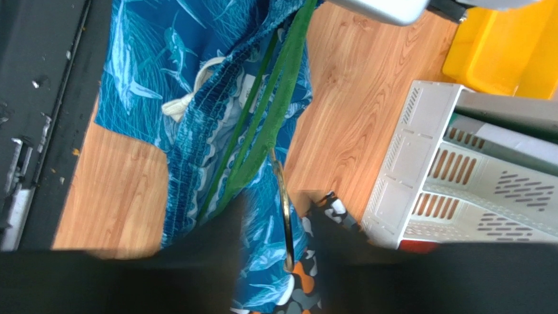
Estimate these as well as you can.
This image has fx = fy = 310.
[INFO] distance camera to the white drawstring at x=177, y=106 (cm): 33
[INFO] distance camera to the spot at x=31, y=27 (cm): 29
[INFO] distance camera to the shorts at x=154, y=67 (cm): 32
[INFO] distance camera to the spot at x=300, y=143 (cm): 46
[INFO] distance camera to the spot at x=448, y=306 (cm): 3
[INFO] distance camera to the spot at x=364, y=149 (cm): 51
